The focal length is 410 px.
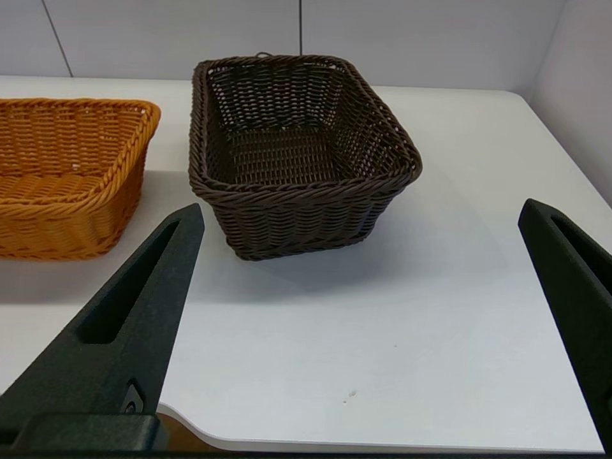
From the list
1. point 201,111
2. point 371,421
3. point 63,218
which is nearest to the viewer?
point 371,421

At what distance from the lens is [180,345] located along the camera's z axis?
1.048ft

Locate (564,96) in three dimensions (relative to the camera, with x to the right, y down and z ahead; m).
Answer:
(0.393, -0.202, 0.607)

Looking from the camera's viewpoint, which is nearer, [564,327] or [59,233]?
[564,327]

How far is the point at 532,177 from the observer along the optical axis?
50.7 centimetres

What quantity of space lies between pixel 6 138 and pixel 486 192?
1.811 ft

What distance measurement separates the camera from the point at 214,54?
70.0 centimetres

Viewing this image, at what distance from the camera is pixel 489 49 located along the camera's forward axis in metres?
0.665

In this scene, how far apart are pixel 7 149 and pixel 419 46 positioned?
23.48 inches

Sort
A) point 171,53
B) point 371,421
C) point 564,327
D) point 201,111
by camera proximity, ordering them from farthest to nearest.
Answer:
point 171,53, point 201,111, point 371,421, point 564,327

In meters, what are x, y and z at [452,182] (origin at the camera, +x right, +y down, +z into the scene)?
(0.180, -0.058, 0.500)

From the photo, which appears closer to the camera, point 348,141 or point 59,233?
point 59,233

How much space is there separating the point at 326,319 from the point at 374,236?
0.117 meters

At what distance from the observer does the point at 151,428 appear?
2.44 inches

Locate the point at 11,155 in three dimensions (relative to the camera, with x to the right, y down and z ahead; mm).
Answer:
(-336, -84, 481)

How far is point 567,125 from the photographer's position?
59.7cm

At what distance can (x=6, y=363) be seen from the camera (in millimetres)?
309

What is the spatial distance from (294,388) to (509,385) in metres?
0.154

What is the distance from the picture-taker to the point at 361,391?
28.6cm

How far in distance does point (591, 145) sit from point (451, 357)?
42.0cm

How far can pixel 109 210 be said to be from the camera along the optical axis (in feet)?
1.204

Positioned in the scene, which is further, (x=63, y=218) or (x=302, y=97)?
(x=302, y=97)

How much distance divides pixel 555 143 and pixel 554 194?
146 mm
